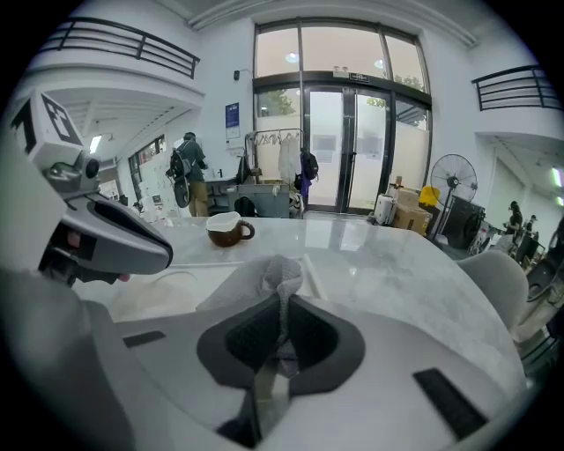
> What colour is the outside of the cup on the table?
The outside of the cup is brown.
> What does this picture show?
A gripper holds a grey cloth over a glossy white table, with a second gripper at the left and a bright, high-ceilinged room with glass doors behind.
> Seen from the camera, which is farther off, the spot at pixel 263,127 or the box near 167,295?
The farther one is the spot at pixel 263,127.
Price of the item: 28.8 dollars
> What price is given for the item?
The price given is 28.8 dollars.
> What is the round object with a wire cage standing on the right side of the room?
It is a large fan.
